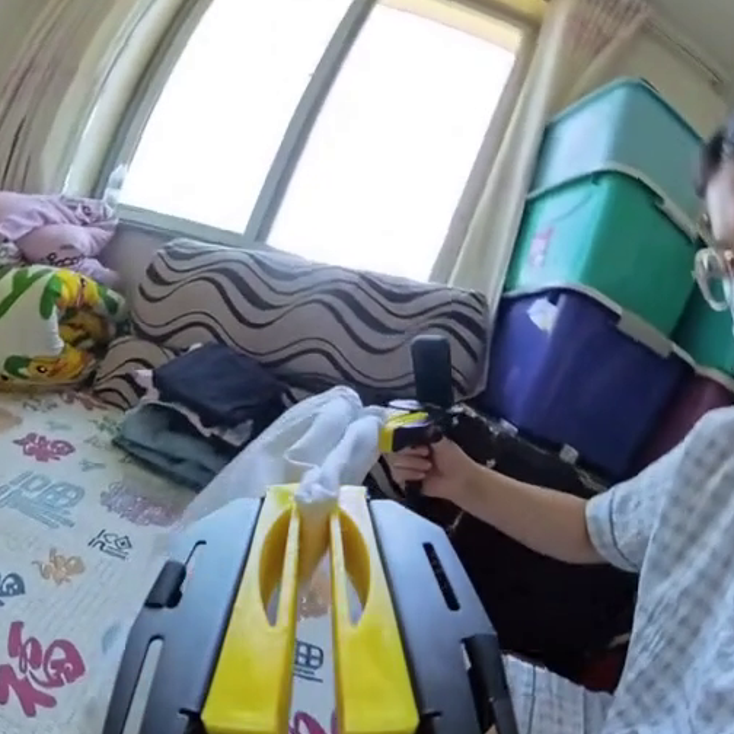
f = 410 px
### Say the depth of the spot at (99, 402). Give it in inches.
44.1 inches

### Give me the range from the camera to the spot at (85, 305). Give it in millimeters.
1119 millimeters

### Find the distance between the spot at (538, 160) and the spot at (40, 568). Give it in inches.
68.6 inches

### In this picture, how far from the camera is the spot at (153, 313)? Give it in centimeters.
122.9 centimeters

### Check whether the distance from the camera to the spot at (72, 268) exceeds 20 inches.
yep

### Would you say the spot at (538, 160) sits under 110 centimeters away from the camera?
nope

